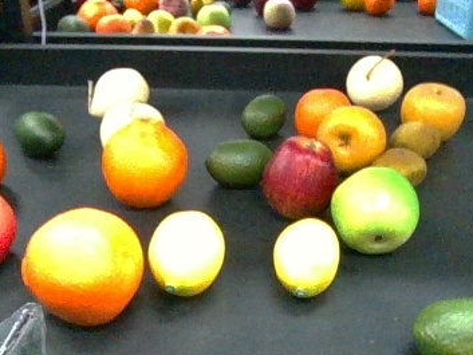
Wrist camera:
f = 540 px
Q: Pushed sideways the short way to the frame's border, which border does the green apple hit, left or right?
A: Right
Q: A vertical partition drawn in the image halfway between the lemon and the green apple splits the picture in two. Which part holds the green apple: left or right?
A: Right
